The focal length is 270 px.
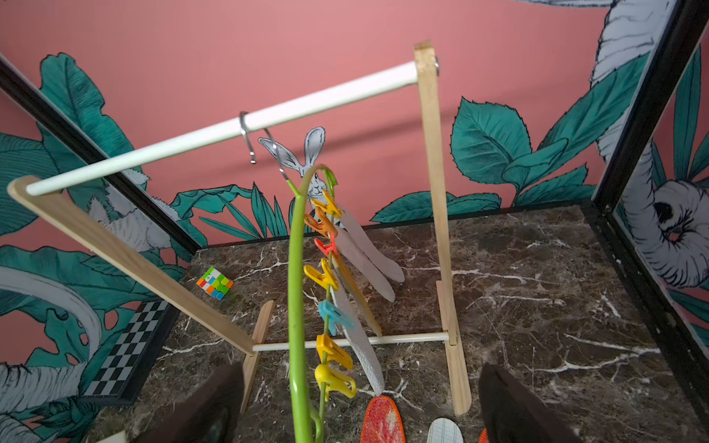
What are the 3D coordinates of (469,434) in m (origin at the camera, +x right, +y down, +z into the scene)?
(0.176, 0.303, 0.397)

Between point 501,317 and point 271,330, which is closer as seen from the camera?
point 501,317

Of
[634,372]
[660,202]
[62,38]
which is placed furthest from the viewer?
[62,38]

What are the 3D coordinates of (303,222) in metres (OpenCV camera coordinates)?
(-0.048, 0.002, 0.252)

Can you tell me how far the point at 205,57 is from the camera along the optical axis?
0.53 meters

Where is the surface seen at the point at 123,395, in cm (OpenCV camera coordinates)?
(-51.7, 36.2, 59.5)

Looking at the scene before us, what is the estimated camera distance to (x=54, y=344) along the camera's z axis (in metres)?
0.61

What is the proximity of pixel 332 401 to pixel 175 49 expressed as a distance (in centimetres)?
69.6

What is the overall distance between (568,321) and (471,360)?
178 mm

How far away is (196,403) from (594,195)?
0.81 m

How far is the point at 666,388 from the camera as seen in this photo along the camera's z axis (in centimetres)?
36.3

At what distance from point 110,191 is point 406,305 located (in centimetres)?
85.2

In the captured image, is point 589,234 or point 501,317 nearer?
point 501,317

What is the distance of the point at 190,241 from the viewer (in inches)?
36.66

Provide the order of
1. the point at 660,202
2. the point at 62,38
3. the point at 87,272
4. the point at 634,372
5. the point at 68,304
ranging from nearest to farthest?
the point at 634,372 → the point at 660,202 → the point at 62,38 → the point at 68,304 → the point at 87,272

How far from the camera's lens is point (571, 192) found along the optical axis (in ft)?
2.04

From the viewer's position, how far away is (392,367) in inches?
19.36

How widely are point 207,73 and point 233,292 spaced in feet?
1.66

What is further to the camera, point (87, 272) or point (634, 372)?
point (87, 272)

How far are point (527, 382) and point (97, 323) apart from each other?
97.0 cm

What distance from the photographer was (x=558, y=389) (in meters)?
0.40

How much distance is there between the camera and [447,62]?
47.8 cm

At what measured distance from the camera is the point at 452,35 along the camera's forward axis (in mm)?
450
